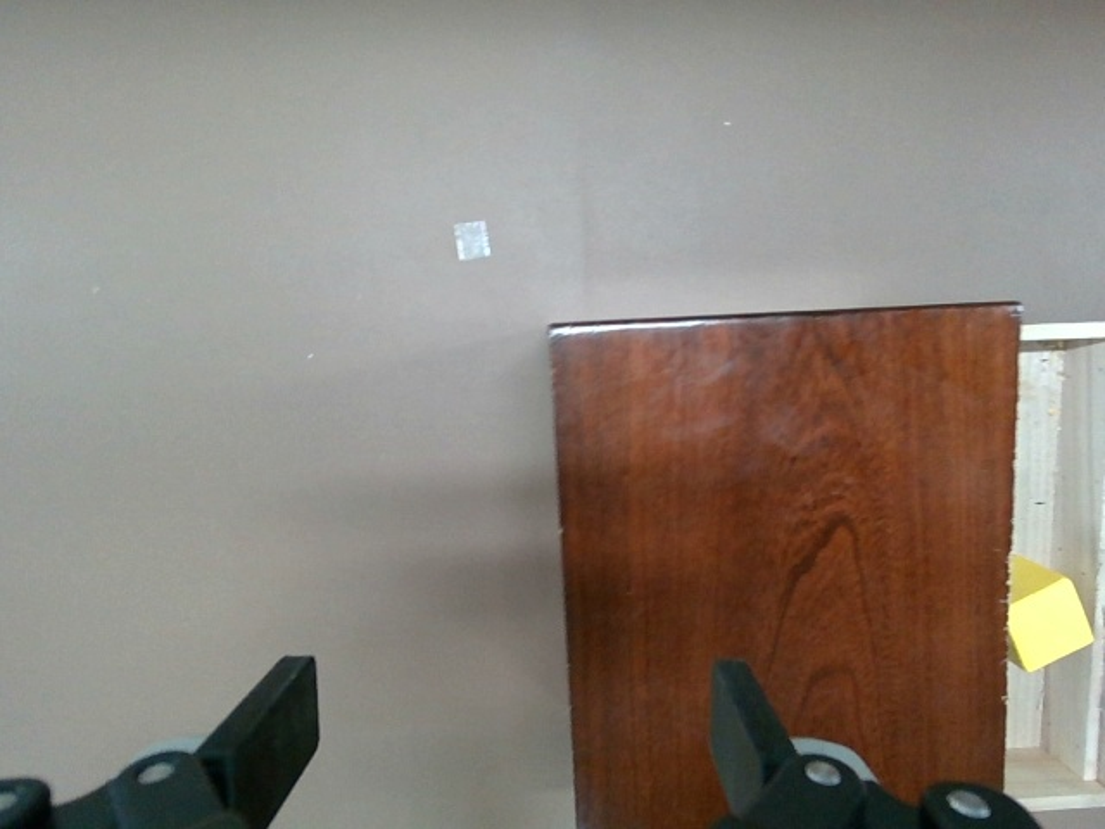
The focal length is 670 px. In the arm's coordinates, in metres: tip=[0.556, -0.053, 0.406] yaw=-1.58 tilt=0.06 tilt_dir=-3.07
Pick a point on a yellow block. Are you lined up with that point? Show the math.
Yellow block: at (1048, 626)
Spot straight below the gripper: (543, 422)
Offset right in the picture ~ 0.326 m
Offset up in the picture ~ -0.115 m
Picture right, in the arm's axes = (cos(yaw), sin(yaw)) = (cos(-1.58), sin(-1.58)) = (-0.009, -1.000)
Picture up, in the arm's axes = (-sin(yaw), cos(yaw)) = (1.000, -0.009)
Move = offset right * picture right + offset up * picture up = 0.326 * (-0.009, -1.000) + (-0.115) * (1.000, -0.009) = (-0.118, -0.325) m
New position = tip + move = (0.556, -0.053) + (-0.118, -0.325) = (0.438, -0.378) m
Distance to move = sqrt((-0.118)**2 + (-0.325)**2) = 0.346 m
Lined up (within 0.02 m)? 0.346 >= 0.02, so no
